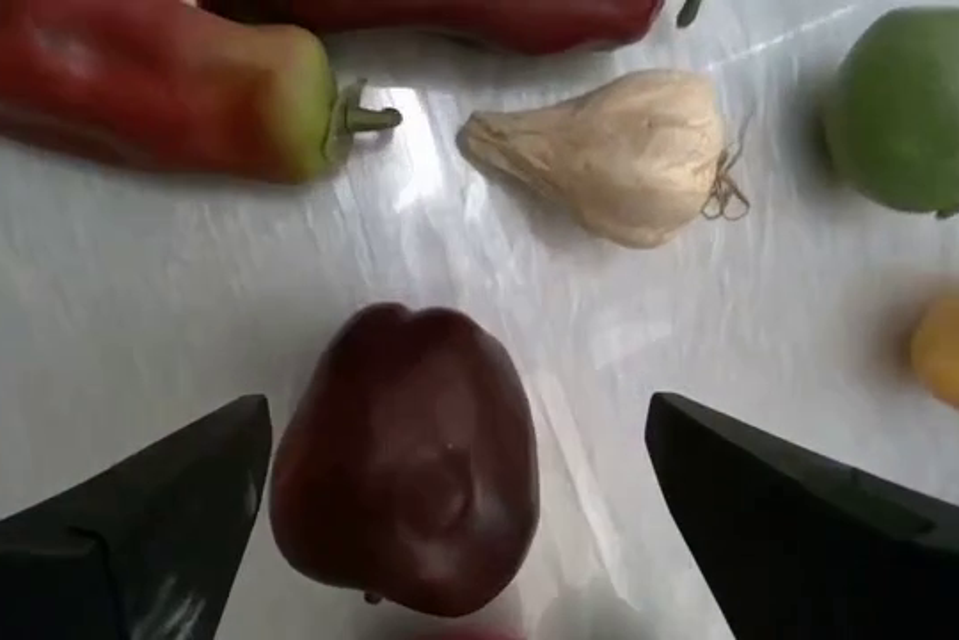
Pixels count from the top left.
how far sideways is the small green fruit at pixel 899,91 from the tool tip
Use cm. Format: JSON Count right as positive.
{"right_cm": 13.1}
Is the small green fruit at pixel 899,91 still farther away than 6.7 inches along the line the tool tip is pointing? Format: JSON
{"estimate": false}
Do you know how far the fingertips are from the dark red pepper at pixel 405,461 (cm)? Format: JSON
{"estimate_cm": 1.3}
